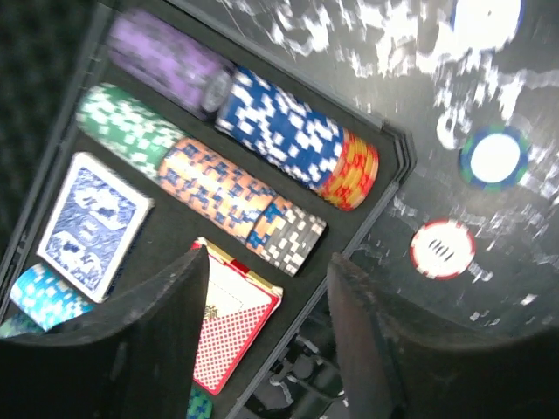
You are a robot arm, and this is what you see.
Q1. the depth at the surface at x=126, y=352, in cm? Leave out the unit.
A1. 6.7

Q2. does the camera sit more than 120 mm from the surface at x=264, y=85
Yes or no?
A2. yes

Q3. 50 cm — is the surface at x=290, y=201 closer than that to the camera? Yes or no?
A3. yes

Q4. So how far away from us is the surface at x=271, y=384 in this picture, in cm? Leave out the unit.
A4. 26.3

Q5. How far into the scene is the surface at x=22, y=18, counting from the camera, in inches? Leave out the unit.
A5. 9.7

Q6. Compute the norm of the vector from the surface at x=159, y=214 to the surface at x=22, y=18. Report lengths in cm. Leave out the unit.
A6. 15.9

